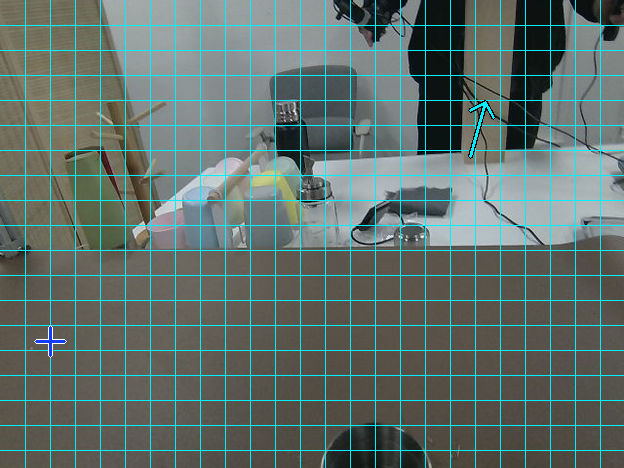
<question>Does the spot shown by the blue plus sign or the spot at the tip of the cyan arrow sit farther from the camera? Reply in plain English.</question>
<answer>Comparing how far the spot shown by the blue plus sign and the spot at the tip of the cyan arrow are from the camera, the farther is the spot at the tip of the cyan arrow.</answer>
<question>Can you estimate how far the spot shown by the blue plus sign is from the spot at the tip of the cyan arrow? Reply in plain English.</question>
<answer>The distance of the spot at the tip of the cyan arrow from the spot shown by the blue plus sign is about 97 cm.</answer>
